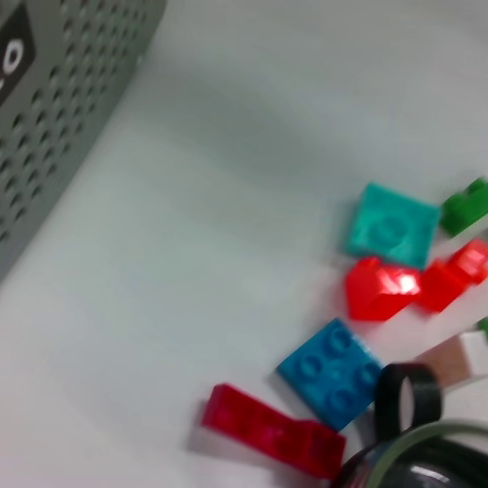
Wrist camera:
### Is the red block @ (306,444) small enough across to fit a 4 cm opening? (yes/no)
Yes.

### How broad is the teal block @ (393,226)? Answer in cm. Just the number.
3.3

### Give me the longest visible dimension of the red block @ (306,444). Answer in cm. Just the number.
4.9

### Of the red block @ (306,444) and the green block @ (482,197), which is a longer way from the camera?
green block

